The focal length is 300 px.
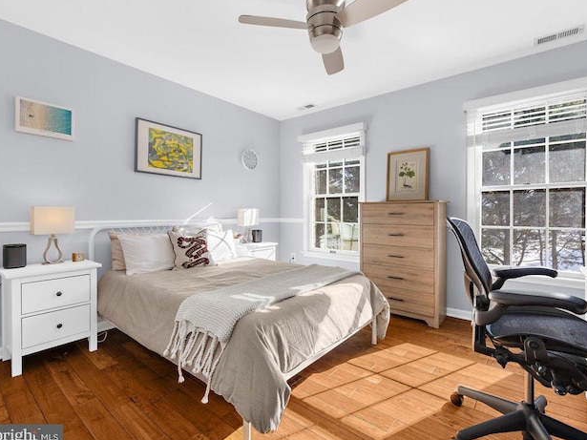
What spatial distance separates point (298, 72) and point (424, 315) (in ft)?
9.57

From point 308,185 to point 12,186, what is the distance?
3.38 metres

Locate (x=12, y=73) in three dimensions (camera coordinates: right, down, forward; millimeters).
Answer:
(-2285, -1198, 2437)

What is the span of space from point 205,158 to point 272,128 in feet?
4.76

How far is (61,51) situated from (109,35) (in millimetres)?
489

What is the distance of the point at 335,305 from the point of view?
2073 millimetres

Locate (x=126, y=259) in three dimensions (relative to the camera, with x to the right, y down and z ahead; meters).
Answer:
(-1.49, 0.35, 2.67)

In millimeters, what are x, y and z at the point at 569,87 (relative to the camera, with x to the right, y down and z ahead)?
(2452, -1180, 2652)

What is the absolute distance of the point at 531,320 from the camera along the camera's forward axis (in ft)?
4.91

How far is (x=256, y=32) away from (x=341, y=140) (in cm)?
207

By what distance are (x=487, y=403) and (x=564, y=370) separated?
589mm

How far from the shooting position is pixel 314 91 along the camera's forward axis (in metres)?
3.78

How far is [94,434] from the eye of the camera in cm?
156

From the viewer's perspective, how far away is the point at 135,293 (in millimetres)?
2253

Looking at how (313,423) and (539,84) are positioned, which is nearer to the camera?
(313,423)

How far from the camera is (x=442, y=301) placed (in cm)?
319

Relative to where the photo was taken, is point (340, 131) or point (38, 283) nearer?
point (38, 283)

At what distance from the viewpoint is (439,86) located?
3.39 meters

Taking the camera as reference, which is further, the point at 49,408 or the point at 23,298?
the point at 23,298

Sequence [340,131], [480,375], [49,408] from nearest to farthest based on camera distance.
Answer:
[49,408] → [480,375] → [340,131]

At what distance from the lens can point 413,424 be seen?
1654 millimetres

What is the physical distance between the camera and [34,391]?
1939 mm

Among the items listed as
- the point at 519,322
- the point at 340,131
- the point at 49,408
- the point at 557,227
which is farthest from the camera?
the point at 340,131
